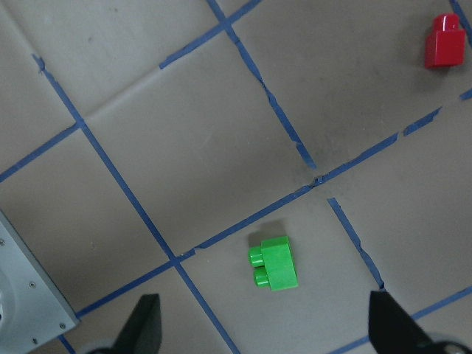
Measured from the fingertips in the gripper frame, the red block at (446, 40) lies 22.0 centimeters right, 18.5 centimeters up and 24.3 centimeters forward.
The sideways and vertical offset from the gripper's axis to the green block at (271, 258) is 3.1 centimeters right and 8.2 centimeters down.
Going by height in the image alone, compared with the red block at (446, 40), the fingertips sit lower.
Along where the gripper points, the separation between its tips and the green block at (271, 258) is 28.5 centimeters.
